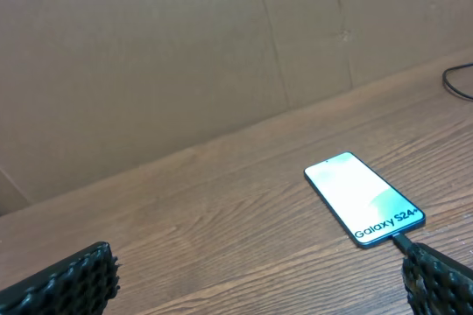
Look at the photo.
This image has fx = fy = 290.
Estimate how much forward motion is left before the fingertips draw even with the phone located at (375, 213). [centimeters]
In the gripper's forward direction, the gap from the tips to the phone located at (375, 213) measures 18.0 cm.
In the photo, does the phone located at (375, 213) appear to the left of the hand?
No.
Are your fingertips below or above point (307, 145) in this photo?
The fingertips appear below point (307, 145) in the photo.
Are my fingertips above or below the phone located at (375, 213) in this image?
In the image, the fingertips are below the phone located at (375, 213).
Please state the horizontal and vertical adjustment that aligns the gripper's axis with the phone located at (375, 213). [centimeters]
The alignment correction needed for the phone located at (375, 213) in the gripper's own frame is 13.4 cm to the right and 11.7 cm down.
